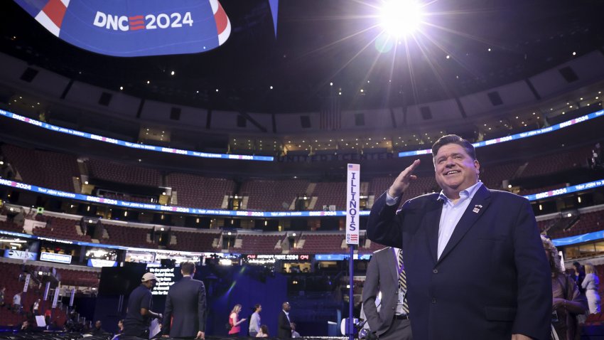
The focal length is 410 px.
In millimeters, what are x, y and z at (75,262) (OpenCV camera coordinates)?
(-16899, 6871, 30906)

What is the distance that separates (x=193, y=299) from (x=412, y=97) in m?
33.4

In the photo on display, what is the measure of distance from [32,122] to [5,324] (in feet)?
58.2

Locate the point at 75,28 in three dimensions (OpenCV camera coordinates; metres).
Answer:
(-3.86, -2.42, 7.05)

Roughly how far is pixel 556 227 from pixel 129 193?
110 ft

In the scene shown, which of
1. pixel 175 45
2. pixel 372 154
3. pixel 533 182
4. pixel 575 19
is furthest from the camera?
pixel 372 154

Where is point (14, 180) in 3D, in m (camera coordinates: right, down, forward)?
(-20.43, 0.73, 29.42)

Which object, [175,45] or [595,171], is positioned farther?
[595,171]

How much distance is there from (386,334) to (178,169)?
38.2 meters

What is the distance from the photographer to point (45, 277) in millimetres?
26172

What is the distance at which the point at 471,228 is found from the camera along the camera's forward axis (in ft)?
7.61

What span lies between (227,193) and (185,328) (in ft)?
109

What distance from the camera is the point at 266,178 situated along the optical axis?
41.3 meters

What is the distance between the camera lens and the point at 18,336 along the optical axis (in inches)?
188

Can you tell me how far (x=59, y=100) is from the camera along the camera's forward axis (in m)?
33.2

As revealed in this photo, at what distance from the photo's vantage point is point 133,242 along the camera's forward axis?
108 feet

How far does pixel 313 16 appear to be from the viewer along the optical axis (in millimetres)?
24047

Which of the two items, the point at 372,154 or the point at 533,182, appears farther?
the point at 372,154

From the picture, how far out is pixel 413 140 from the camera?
3941 cm

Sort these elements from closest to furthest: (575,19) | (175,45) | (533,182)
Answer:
1. (175,45)
2. (575,19)
3. (533,182)

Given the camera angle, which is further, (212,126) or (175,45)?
(212,126)

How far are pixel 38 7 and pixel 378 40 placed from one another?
23.9 m

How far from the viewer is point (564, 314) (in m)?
4.44
